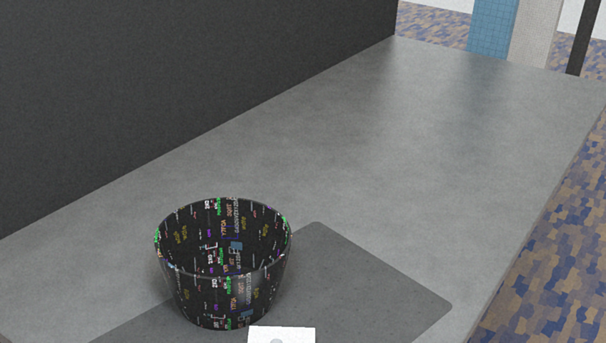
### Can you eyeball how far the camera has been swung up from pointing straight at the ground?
60°

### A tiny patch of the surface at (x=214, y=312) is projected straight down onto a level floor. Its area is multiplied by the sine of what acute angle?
13°

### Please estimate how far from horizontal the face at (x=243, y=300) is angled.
79°

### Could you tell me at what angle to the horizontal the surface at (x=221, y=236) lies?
77°

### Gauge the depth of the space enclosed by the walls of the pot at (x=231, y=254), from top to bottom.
12.9 cm

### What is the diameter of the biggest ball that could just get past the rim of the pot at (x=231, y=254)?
21.2 cm

